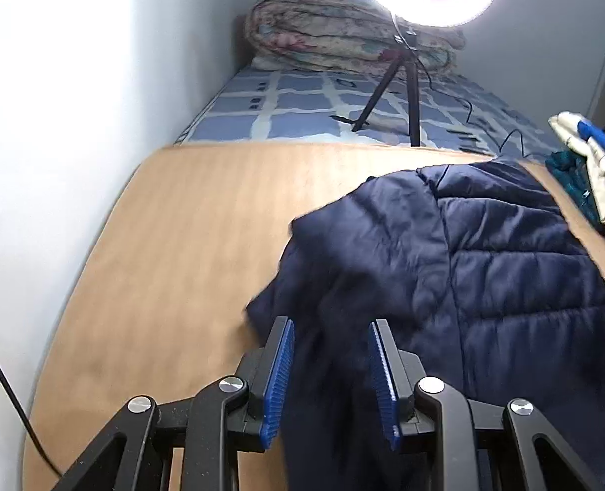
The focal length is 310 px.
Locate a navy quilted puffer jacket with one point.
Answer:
(477, 293)

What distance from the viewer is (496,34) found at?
105.8 centimetres

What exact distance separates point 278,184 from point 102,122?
228mm

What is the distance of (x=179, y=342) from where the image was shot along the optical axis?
22.8 centimetres

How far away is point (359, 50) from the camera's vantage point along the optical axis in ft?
2.783

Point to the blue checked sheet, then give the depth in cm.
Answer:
[308, 110], 67.0 cm

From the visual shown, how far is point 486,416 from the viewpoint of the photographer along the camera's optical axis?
59mm

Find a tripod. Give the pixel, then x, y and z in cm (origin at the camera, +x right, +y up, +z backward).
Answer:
[413, 100], at (18.4, 24.7, -45.7)

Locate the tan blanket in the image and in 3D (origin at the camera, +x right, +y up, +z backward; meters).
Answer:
(190, 232), at (-0.120, 0.014, -0.315)

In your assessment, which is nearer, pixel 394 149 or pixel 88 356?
pixel 88 356

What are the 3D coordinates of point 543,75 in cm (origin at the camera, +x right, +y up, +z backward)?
(134.5, 99.7, -115.0)

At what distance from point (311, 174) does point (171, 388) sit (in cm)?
30.4

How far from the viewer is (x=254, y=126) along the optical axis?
599 mm

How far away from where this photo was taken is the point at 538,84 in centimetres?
119.4

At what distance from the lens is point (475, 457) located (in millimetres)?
45

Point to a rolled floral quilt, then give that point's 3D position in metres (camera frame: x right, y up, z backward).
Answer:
(328, 39), at (0.068, 0.657, -0.822)

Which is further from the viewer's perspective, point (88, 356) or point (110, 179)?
point (110, 179)

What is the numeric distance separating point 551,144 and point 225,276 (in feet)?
3.371

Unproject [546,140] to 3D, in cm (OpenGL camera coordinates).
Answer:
(78.1, 35.3, -72.7)

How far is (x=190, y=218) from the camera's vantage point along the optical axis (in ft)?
1.091

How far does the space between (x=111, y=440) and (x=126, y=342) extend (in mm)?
210

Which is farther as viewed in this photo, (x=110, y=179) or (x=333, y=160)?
(x=333, y=160)
